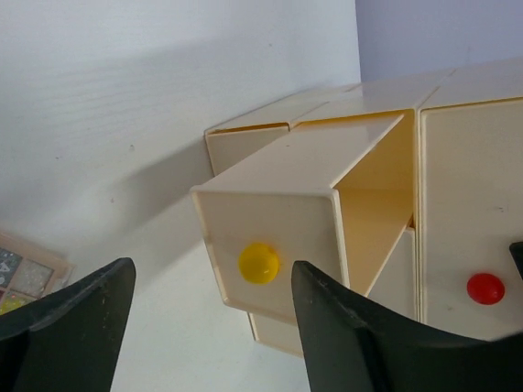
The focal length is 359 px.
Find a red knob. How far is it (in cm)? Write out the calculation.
Position in the image: (485, 288)
Edges: (485, 273), (485, 304)
Span in the image = 304 - 273 = 31 px
Real span ≈ 1.9 cm
Depth = focal length * real span / span in the image = 359 * 1.9 / 31 = 22.0 cm
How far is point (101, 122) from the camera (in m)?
0.220
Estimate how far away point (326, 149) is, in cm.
18.1
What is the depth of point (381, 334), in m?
0.071
